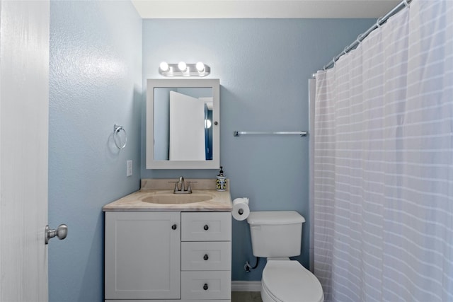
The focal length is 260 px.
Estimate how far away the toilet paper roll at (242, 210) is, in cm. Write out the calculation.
Endpoints: (240, 197), (240, 221)
Real size ≈ 16.6 cm
Size in pixels = 221 - 197 = 24 px
Depth = focal length * real size / size in pixels = 260 * 16.6 / 24 = 179.8 cm
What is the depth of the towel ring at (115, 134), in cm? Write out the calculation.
Endpoints: (119, 125), (119, 149)
Real size ≈ 16.2 cm
Size in pixels = 149 - 125 = 24 px
Depth = focal length * real size / size in pixels = 260 * 16.2 / 24 = 175.5 cm
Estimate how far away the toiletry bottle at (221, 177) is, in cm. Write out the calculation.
Endpoints: (221, 166), (221, 190)
Real size ≈ 20.5 cm
Size in pixels = 190 - 166 = 24 px
Depth = focal length * real size / size in pixels = 260 * 20.5 / 24 = 222.1 cm
